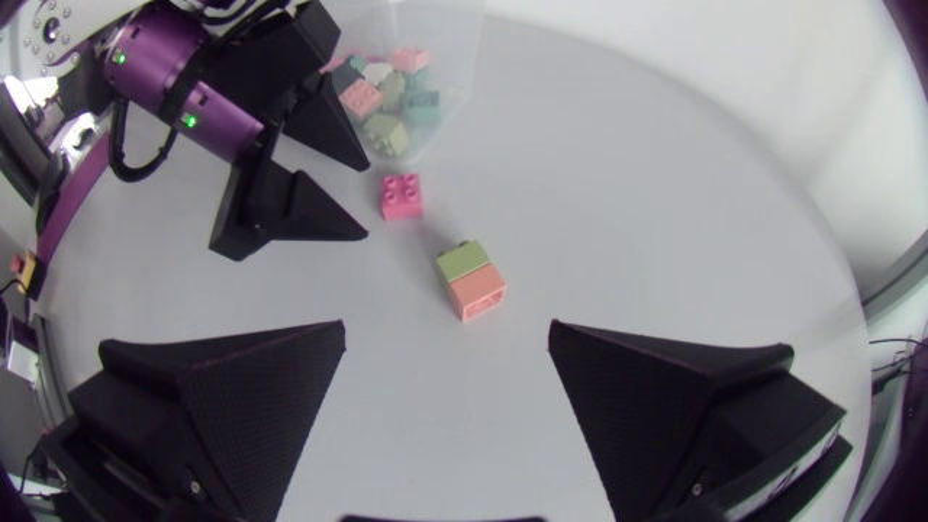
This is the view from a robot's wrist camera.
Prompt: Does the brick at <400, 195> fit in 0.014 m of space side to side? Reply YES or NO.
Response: NO

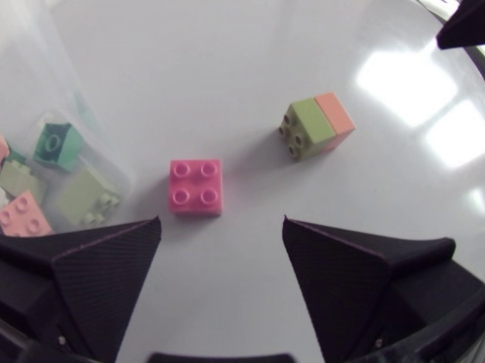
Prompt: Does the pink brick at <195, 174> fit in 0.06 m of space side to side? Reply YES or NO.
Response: YES

